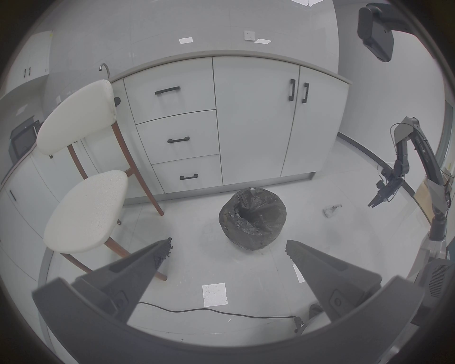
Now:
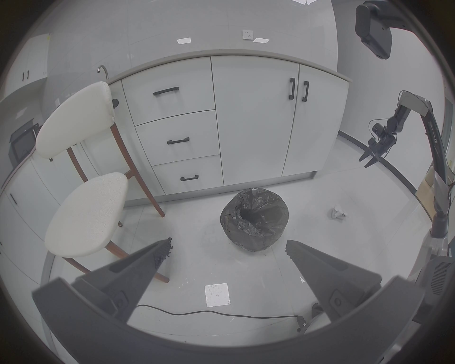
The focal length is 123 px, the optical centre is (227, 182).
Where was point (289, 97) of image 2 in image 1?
[289, 99]
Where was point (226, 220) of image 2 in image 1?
[225, 219]
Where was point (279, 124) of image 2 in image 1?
[279, 125]
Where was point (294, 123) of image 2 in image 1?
[293, 124]
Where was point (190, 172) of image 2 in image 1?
[189, 171]
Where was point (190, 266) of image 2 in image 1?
[189, 264]
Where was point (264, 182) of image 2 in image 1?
[263, 182]
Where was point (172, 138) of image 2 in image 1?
[172, 137]
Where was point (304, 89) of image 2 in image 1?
[304, 90]
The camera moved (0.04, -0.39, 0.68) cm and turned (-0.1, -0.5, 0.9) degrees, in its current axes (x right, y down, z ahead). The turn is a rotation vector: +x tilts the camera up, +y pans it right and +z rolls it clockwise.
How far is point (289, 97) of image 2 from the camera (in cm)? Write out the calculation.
In image 1: (289, 99)
Lens distortion: too large to triangulate
Depth by eye ≈ 46.4 cm
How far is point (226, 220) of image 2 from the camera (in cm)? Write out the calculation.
In image 1: (225, 219)
Lens distortion: small
Corrected for the turn = (225, 219) rotated by (0.1, 0.5, -0.9) degrees = (227, 219)
Disparity in x = 227 - 226 = 1 px, too small to triangulate
Depth by eye ≈ 45.8 cm
